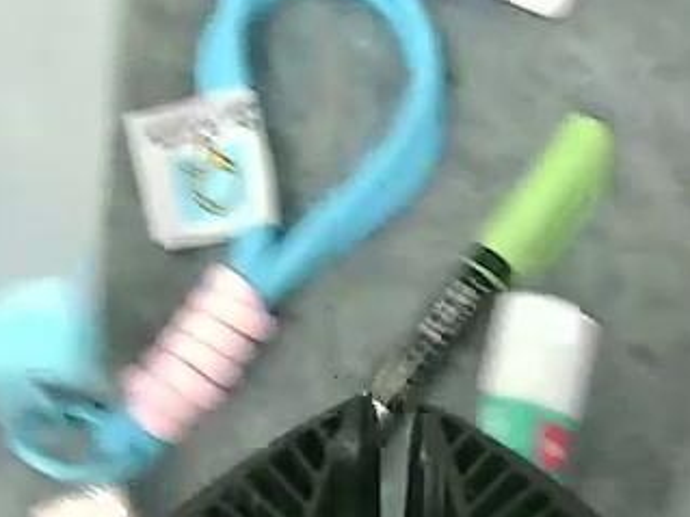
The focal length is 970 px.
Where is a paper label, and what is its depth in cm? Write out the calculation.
Position in the image: (197, 150)
Opposite edges: (187, 99), (221, 240)
Size in pixels = sqrt((221 - 187)**2 + (240 - 99)**2) = 145 px
True size ~ 3.3 cm
Distance = focal length * true size / size in pixels = 970 * 3.3 / 145 = 22.1 cm
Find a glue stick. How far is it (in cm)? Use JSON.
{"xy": [539, 345], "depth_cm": 20.3}
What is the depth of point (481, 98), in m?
0.23
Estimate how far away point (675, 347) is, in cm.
22.2
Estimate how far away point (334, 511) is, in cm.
12.1
